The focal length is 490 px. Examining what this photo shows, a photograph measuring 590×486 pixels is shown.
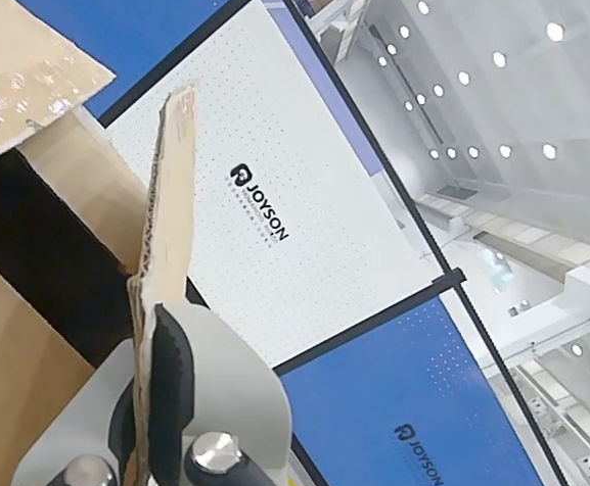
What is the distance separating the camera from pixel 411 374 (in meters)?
2.578

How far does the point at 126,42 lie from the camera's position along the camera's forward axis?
7.582ft

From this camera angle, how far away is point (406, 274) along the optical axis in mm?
2503

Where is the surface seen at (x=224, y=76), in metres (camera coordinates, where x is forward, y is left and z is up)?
(2.356, 0.333, 0.735)

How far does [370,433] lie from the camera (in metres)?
2.631

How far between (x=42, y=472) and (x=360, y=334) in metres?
2.545

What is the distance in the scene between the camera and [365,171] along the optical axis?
2.426 meters

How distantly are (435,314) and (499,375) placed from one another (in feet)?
1.419

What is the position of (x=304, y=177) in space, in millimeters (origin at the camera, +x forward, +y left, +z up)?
(2437, -22, 273)

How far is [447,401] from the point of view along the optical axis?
2.592 metres

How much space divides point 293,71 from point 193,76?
17.80 inches

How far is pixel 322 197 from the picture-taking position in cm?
244.8

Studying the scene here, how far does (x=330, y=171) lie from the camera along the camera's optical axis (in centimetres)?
242.7

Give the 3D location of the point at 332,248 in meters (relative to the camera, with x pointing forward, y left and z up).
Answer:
(2.490, -0.159, -0.060)

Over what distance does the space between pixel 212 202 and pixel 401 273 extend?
0.954 metres

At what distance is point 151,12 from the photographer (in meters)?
2.287
